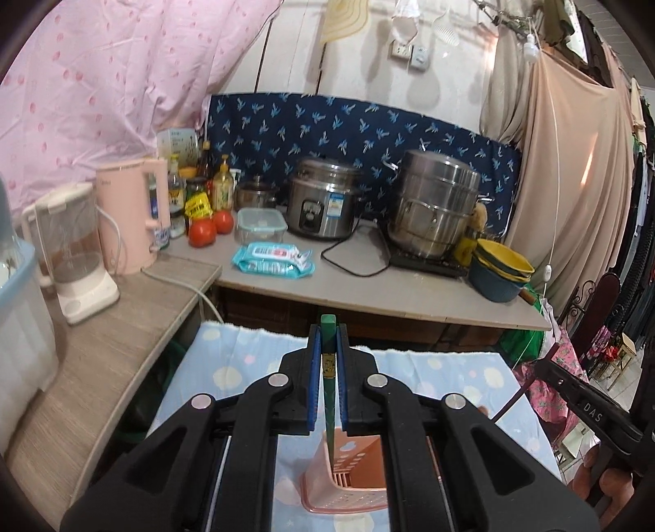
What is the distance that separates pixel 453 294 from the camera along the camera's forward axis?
2.251 ft

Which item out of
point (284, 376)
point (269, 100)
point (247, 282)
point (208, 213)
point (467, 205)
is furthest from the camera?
point (269, 100)

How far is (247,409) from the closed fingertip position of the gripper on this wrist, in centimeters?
7.4

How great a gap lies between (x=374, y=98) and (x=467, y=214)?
0.667 meters

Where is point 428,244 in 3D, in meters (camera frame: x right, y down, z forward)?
(0.310, -0.065, 0.738)

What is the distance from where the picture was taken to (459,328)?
75.9 centimetres

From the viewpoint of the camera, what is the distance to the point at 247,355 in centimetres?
38.9

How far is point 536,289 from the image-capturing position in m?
1.031

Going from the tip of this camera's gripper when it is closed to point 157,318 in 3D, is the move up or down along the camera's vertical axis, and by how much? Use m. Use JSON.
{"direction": "down", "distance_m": 0.058}

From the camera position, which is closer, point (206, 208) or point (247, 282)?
point (247, 282)

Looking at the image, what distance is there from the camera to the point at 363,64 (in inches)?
33.67

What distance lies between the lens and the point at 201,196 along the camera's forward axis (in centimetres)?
78.2

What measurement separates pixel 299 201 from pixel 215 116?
2.051 feet

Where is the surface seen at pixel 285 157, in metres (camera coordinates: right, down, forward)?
(-0.181, -0.459, 0.991)

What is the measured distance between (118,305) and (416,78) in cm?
133.5

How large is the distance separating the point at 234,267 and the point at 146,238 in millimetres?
236

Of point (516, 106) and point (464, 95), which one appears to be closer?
point (516, 106)

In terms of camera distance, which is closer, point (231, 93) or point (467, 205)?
point (467, 205)

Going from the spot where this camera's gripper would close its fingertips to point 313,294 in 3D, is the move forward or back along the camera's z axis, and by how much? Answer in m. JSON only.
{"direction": "forward", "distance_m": 0.435}

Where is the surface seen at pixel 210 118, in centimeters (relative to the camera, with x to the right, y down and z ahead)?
(-52.6, -65.6, 89.8)

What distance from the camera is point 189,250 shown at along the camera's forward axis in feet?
2.072

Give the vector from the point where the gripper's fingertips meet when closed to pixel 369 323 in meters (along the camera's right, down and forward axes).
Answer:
(0.115, 0.127, 0.552)

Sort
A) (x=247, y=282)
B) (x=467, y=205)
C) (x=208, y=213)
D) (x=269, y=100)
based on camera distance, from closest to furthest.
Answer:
(x=247, y=282) → (x=467, y=205) → (x=208, y=213) → (x=269, y=100)

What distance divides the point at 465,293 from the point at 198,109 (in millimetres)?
1218

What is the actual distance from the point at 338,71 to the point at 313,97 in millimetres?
216

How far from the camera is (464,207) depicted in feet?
2.245

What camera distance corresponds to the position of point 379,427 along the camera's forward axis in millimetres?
62
